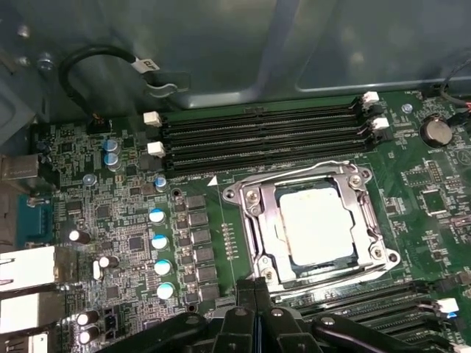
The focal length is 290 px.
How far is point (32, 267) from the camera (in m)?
0.13
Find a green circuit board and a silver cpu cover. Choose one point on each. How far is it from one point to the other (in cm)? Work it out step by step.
Green circuit board: at (419, 189), depth ~ 20.1 cm
Silver cpu cover: at (314, 238), depth ~ 17.2 cm
Difference in the image plane ~ 8.6 cm
Depth difference = 20.1 - 17.2 = 2.9 cm
Distance = sqrt(difference in the image plane**2 + depth difference**2) = sqrt(8.6**2 + 2.9**2) = 9.1 cm
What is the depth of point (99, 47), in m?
0.13
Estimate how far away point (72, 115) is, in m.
0.18
